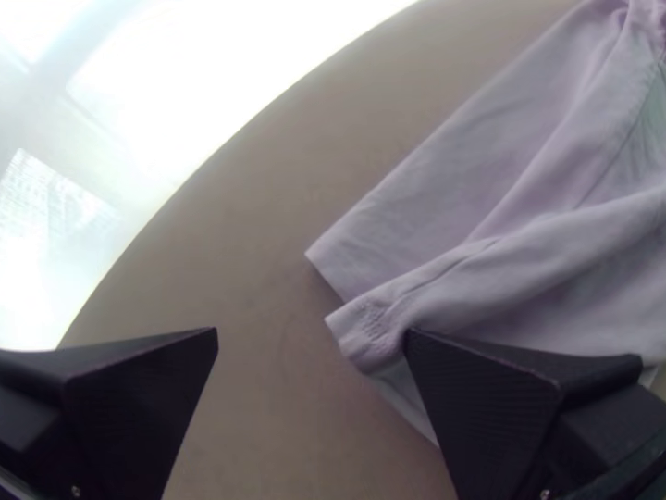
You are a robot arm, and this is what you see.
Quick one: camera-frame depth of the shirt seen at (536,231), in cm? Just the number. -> 11.6
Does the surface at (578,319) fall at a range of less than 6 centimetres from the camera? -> No.
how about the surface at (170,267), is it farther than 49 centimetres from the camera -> No.
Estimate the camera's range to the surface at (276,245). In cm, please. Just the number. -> 20.2
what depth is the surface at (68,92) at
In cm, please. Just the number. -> 24.2
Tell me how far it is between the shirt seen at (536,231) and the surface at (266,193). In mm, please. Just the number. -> 173
